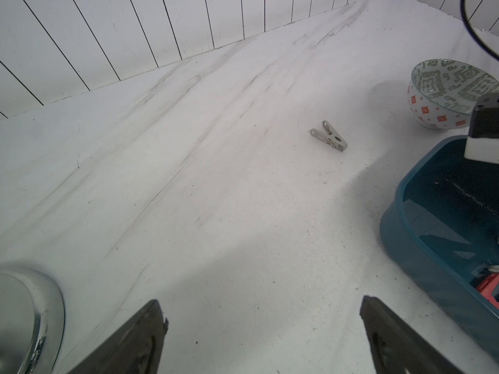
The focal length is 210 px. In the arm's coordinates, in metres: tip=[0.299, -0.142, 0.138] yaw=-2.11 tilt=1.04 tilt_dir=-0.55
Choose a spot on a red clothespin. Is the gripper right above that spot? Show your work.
Red clothespin: at (489, 283)
Spot straight below the gripper: (256, 319)
Offset right in the picture ~ 0.232 m
Offset up in the picture ~ 0.026 m
Picture right, in the arm's axes = (cos(yaw), sin(yaw)) = (cos(-2.11), sin(-2.11)) = (-0.513, -0.858)
Picture up, in the arm's axes = (-sin(yaw), cos(yaw)) = (0.858, -0.513)
Move = offset right * picture right + offset up * picture up = 0.232 * (-0.513, -0.858) + 0.026 * (0.858, -0.513) = (-0.097, -0.212) m
New position = tip + move = (0.299, -0.142) + (-0.097, -0.212) = (0.202, -0.354) m
Distance to move = sqrt((-0.097)**2 + (-0.212)**2) = 0.233 m
Lined up (within 0.02 m)? 0.233 >= 0.02, so no
